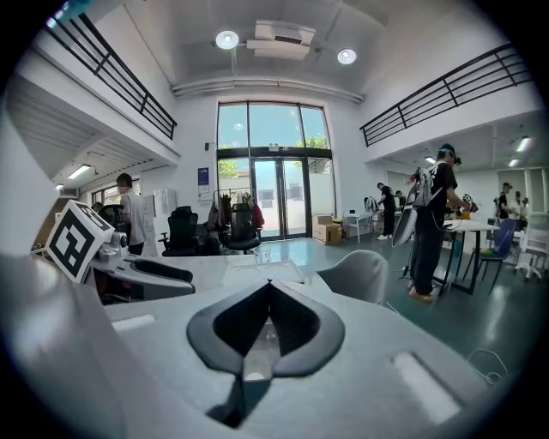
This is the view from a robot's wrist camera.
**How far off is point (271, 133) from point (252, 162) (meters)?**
1.05

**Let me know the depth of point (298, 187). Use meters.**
3.54

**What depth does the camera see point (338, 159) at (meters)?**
3.31

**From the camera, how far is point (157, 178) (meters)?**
2.71

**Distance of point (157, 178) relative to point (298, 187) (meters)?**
3.90

